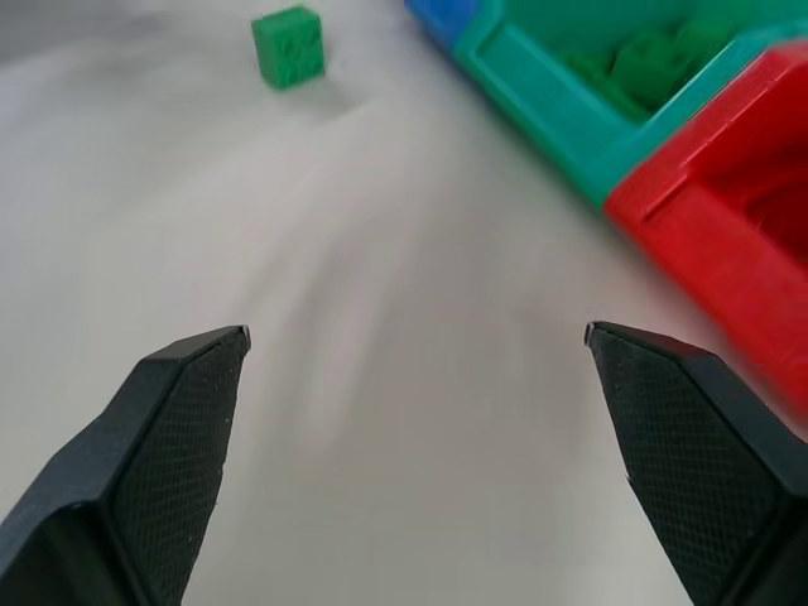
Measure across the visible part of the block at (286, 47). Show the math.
True span ≈ 3.5 cm
Edge pixels: (257, 55), (322, 39)
Apparent span = sqrt((322 - 257)^2 + (55 - 39)^2) = 67 px
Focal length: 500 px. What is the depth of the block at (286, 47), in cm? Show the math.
Distance from the camera = focal length * true span / apparent span = 500 * 3.5 / 67 = 26.1 cm
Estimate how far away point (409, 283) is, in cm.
20.3
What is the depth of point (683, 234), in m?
0.164
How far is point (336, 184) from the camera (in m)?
0.234
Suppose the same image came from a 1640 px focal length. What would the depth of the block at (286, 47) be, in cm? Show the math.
Distance from the camera = focal length * true span / apparent span = 1640 * 3.5 / 67 = 85.7 cm
